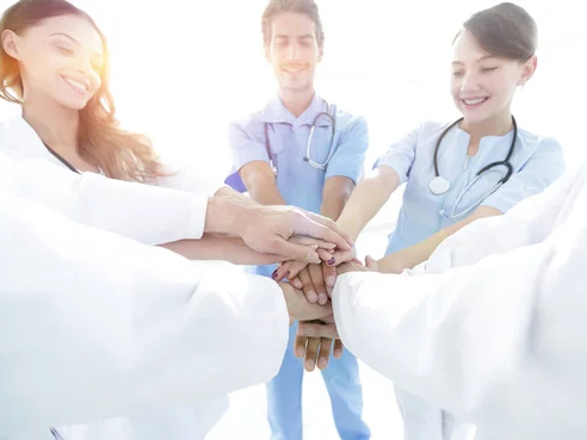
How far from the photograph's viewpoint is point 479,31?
1038mm

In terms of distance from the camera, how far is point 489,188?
3.57 feet

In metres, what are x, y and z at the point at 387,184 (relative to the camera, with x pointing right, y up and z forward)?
(0.26, 0.10, 1.18)

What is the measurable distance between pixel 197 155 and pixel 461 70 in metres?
1.52

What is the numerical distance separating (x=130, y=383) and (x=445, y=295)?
31 centimetres

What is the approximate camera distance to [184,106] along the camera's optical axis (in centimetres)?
238

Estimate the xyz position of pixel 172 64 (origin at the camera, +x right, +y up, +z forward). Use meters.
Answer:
(-0.63, 0.80, 2.26)

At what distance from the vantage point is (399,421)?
4.74 feet

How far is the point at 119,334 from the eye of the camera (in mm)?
404

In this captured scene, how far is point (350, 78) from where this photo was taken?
3033mm

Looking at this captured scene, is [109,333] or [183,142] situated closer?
[109,333]

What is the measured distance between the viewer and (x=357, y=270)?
3.06ft

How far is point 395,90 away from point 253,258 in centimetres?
268

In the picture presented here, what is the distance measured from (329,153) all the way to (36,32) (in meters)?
0.82

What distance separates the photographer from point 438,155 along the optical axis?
119 centimetres

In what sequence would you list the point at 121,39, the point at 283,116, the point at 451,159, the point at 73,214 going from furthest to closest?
1. the point at 121,39
2. the point at 283,116
3. the point at 451,159
4. the point at 73,214

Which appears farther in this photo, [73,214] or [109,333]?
[73,214]

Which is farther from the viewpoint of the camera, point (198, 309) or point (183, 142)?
point (183, 142)

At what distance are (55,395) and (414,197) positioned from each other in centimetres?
101

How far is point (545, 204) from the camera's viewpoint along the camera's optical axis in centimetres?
64

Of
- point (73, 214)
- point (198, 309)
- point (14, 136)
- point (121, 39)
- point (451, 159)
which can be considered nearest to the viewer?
point (198, 309)

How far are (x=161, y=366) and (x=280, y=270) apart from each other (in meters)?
0.53

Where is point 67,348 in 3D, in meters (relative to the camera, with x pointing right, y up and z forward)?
(-0.19, -0.11, 0.38)
